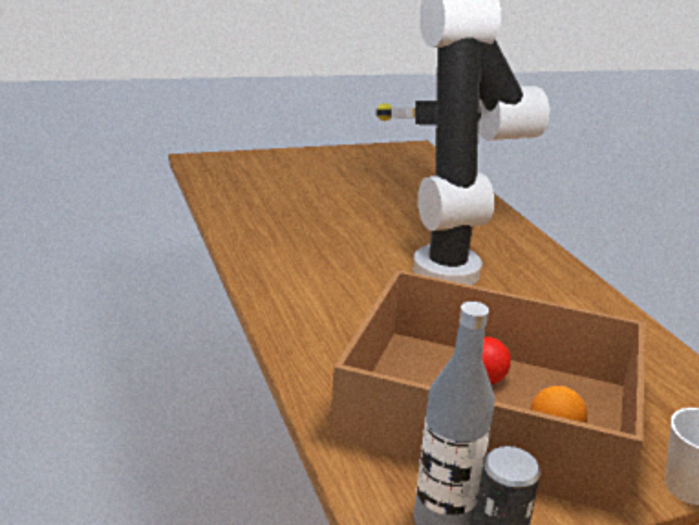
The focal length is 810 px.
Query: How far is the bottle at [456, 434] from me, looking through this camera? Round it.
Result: 0.90m
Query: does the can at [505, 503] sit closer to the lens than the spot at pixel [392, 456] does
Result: Yes
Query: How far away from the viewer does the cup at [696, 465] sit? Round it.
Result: 1.01m
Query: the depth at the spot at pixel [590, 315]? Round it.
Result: 1.24m
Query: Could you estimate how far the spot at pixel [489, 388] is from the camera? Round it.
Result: 0.90m
